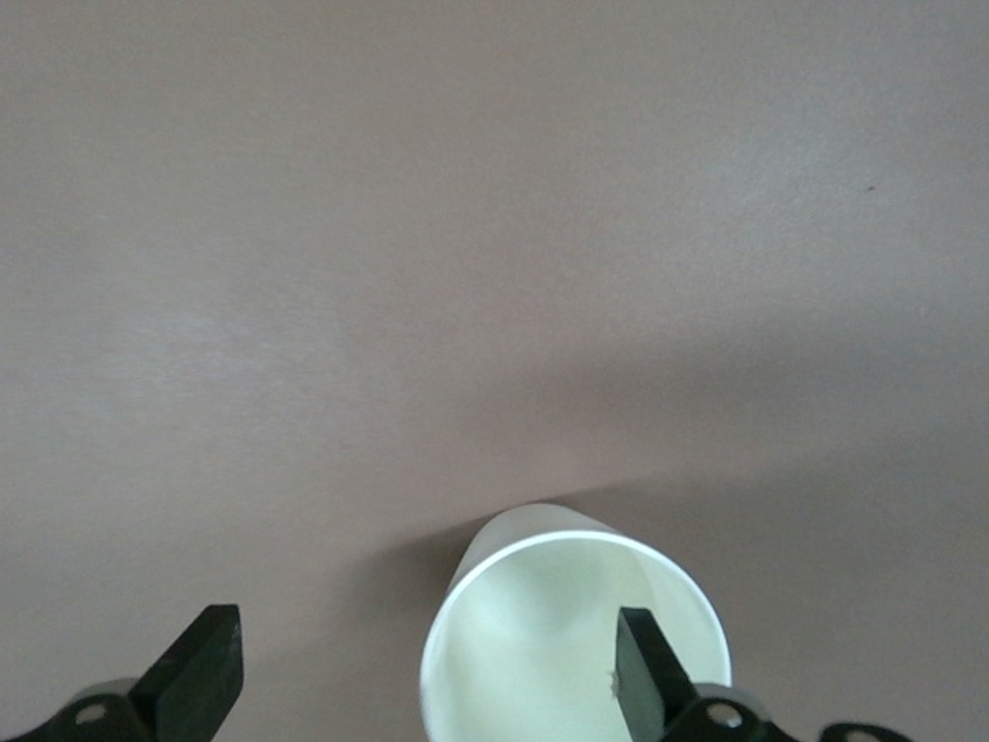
Operator: The cup: left or right of the hand? Format: JSON
Robot: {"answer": "right"}
Operator: How far must the end effector move forward until its tips are level with the cup? Measure in cm. Format: JSON
Robot: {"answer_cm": 7.1}
